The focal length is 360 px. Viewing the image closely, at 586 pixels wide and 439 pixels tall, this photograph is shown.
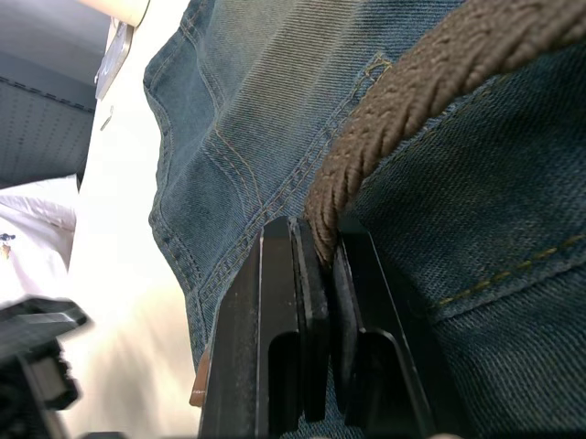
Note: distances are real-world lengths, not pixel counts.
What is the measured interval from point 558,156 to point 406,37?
5.2 cm

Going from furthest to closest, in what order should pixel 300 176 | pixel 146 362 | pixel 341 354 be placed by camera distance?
pixel 146 362 > pixel 300 176 > pixel 341 354

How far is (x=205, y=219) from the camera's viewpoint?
6.99 inches

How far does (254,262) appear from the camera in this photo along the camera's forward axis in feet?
0.228

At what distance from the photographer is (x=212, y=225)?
0.564 feet

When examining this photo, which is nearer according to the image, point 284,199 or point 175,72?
point 284,199

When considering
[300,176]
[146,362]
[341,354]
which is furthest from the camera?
[146,362]

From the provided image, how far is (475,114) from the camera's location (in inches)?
3.10

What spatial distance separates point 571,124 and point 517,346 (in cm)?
4.4

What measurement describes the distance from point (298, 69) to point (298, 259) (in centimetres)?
9.5

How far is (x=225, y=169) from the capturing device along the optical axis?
6.58 inches

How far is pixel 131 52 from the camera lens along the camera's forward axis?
1.762 feet

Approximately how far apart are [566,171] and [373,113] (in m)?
0.039

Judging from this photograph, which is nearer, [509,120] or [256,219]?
[509,120]

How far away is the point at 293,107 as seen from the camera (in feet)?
0.455

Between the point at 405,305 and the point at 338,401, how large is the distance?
0.022 meters

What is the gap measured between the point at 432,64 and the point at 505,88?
0.026 metres

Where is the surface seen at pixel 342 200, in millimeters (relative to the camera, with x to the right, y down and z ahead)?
(10, -3, 71)

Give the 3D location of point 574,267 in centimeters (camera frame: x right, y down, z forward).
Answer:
(5.2, 1.0, 6.5)

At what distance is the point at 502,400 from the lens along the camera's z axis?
0.225ft

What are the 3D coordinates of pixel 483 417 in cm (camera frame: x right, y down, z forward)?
(3.9, 4.0, 7.1)

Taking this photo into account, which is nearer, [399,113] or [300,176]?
[399,113]

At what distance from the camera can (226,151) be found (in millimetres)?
167
